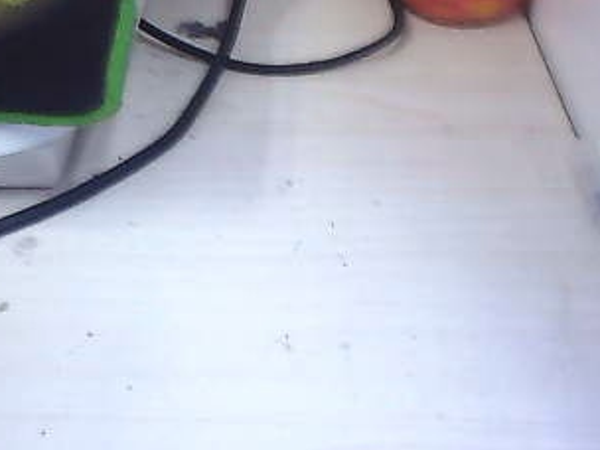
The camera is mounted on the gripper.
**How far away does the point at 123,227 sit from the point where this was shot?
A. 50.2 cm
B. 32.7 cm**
B

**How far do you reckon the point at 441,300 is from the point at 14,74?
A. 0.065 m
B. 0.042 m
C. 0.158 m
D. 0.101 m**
C

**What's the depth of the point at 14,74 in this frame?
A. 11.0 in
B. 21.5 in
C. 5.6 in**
A

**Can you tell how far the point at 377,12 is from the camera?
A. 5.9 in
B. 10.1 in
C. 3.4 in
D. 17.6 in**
D

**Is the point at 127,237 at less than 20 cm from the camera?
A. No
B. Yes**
A

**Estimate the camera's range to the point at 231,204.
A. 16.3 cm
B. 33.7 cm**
B

